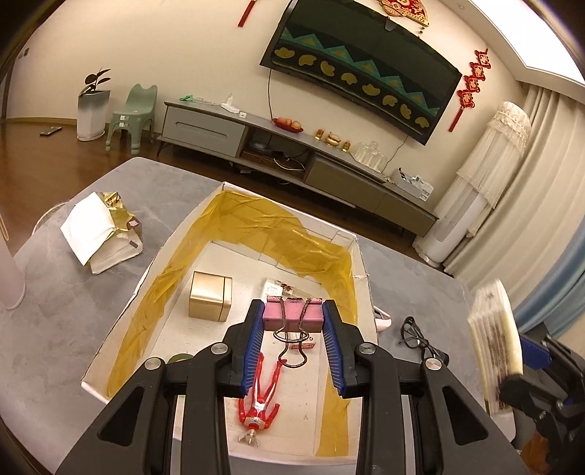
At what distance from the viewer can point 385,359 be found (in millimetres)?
70

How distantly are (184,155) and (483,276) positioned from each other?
2727 millimetres

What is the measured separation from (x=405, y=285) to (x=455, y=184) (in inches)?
64.76

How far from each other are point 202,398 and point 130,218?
0.33 meters

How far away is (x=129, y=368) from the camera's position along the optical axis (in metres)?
0.14

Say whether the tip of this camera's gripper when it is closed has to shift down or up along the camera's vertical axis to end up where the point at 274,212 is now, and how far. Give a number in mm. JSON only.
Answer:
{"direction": "up", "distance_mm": 88}

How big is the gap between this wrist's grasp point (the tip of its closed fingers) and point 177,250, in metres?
0.17

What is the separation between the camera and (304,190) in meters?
1.77

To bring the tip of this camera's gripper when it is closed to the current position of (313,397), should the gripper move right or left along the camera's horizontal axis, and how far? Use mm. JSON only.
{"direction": "right", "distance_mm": 28}

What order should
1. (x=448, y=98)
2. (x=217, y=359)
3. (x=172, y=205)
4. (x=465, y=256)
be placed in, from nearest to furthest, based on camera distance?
(x=217, y=359)
(x=172, y=205)
(x=448, y=98)
(x=465, y=256)

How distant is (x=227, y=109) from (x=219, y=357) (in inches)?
67.02

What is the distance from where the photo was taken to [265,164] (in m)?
1.48

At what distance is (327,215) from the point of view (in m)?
1.65

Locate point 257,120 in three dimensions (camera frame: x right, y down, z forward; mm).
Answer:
(-244, -881, 1366)

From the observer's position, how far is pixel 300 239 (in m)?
0.36

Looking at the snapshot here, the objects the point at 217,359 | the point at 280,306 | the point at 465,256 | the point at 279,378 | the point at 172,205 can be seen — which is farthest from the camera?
the point at 465,256

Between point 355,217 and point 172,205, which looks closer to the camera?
point 172,205

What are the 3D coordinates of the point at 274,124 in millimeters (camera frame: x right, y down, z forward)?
(-129, -895, 1456)

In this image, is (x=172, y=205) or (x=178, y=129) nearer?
(x=172, y=205)

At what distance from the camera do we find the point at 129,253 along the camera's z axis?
0.28 metres

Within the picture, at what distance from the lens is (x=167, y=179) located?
1.535ft

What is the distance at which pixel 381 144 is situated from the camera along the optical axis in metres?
1.61

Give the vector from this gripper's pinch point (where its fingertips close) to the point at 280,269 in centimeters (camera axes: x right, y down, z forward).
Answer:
(-2.0, 0.4, 26.7)

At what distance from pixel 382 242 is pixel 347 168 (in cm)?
66.5

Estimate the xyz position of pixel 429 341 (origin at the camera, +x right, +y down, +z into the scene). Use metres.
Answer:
(0.307, 0.211, 0.404)

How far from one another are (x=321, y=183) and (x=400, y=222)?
0.73m

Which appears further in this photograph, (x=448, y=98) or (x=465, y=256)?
(x=465, y=256)
